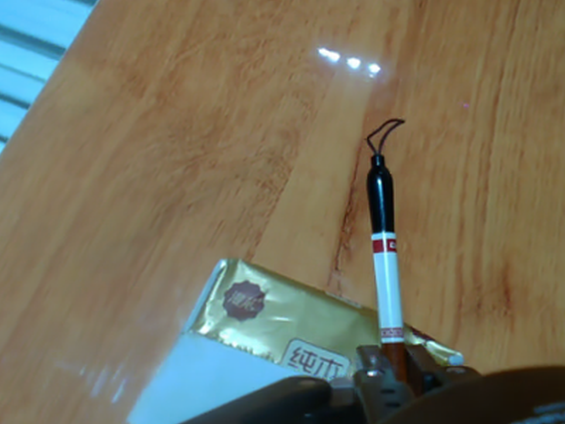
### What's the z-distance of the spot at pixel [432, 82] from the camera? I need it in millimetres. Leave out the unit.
401

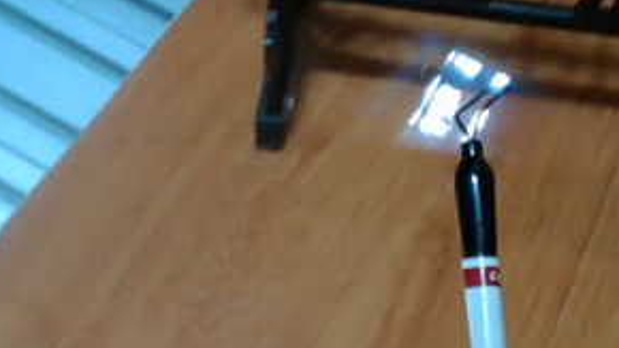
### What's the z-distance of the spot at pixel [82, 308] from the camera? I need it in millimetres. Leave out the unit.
465

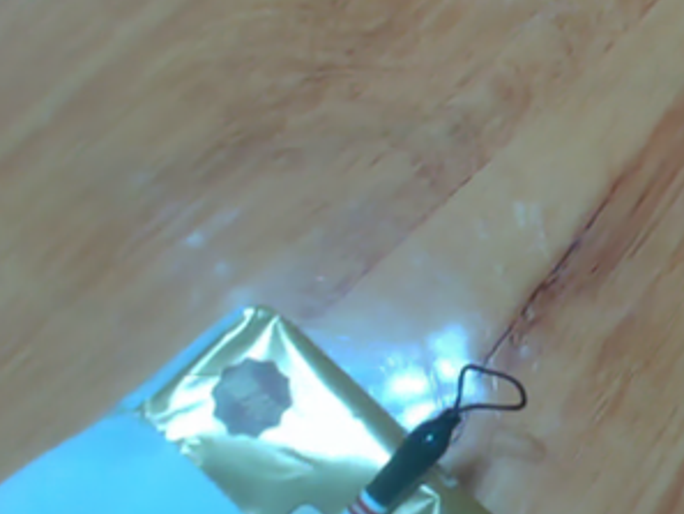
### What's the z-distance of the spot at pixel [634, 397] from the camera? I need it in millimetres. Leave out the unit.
301

